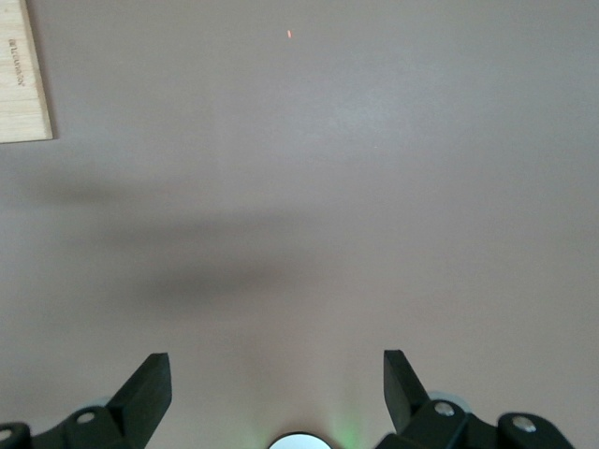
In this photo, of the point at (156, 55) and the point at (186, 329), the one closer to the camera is the point at (156, 55).
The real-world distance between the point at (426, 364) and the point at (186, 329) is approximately eighteen inches.
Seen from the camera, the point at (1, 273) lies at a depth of twenty-six inches.
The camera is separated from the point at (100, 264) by twenty-six inches.
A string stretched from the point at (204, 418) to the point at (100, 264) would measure fourteen inches.
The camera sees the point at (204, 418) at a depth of twenty-eight inches.
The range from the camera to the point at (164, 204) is twenty-five inches.
